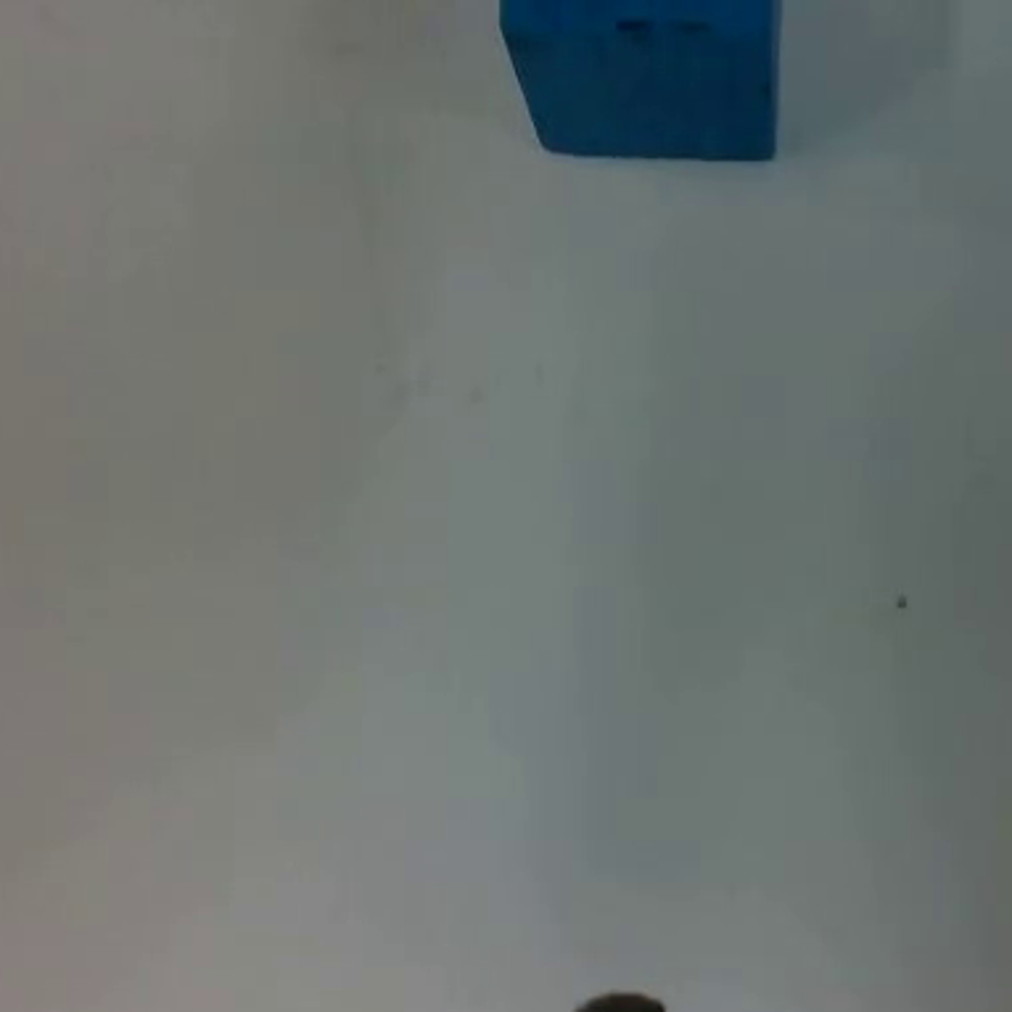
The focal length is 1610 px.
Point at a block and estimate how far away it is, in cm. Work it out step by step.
Pixel: (643, 70)
Opposite edges: (516, 77), (778, 77)
Apparent size = 778 − 516 = 262 px
Actual size ≈ 5.0 cm
Distance = focal length × actual size ÷ apparent size = 1610 × 5.0 ÷ 262 = 30.7 cm
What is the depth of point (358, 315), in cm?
34.2
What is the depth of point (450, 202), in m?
0.34
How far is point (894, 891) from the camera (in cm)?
32.0
